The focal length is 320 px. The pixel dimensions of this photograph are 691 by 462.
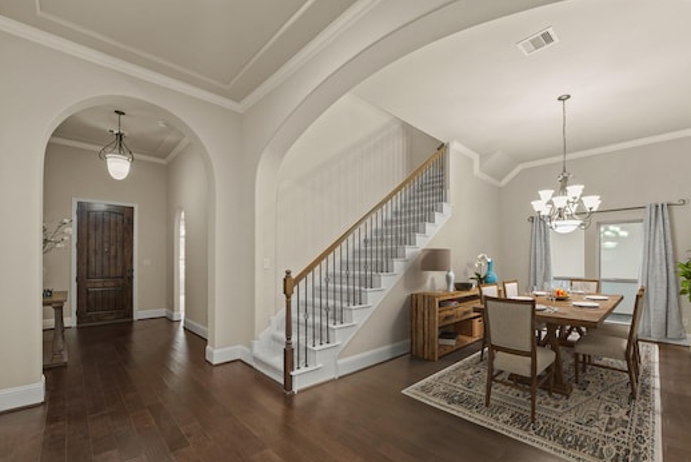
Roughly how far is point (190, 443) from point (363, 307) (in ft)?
6.81

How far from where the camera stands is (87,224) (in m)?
6.18

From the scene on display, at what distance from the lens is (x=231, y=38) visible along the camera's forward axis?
308 cm

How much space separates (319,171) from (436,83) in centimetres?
200

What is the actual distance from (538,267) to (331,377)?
4962mm

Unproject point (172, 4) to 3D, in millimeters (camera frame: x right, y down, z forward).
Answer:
(-1335, -1747, 2708)

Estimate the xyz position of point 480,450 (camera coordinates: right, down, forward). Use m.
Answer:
(0.92, 1.48, 2.03)

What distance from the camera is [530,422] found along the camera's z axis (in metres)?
2.34

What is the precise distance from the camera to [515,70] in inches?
135

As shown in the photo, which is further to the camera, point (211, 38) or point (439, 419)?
point (211, 38)

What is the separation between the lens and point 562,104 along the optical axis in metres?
4.14

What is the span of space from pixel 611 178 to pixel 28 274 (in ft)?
26.2

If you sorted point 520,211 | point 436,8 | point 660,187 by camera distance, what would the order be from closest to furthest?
point 436,8 < point 660,187 < point 520,211

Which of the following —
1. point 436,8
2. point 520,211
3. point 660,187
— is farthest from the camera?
point 520,211

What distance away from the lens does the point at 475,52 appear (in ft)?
10.5

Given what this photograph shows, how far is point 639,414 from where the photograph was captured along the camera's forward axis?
244 cm

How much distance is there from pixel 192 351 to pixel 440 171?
15.3 feet

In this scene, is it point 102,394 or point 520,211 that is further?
point 520,211

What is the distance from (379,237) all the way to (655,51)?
3.84 metres

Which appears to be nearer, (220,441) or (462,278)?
(220,441)

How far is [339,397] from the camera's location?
2.89 metres

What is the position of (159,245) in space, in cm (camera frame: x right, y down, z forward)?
(-387, 33, 693)

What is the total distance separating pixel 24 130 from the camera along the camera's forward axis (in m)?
2.93
